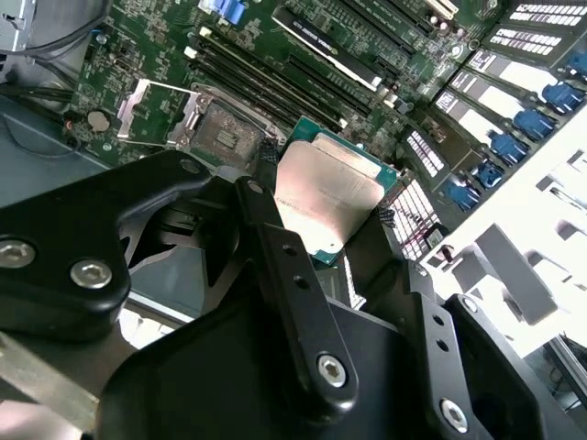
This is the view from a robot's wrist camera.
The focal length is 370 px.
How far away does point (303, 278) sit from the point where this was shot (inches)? 3.1
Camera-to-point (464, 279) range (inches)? 17.2
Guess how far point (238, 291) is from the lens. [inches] 3.6
